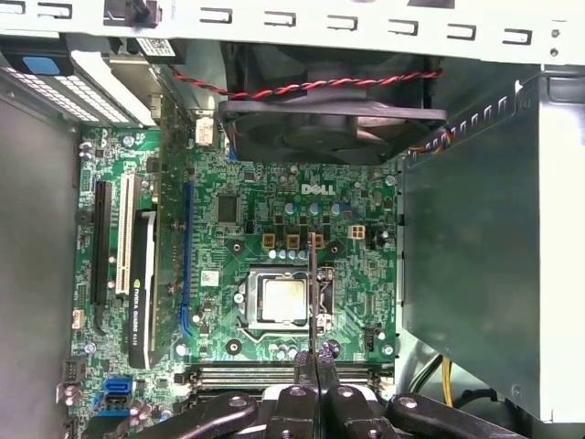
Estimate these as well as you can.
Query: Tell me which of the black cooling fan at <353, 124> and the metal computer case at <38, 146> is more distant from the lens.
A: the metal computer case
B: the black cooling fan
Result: A
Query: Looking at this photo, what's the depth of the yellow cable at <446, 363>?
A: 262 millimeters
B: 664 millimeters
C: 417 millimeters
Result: A
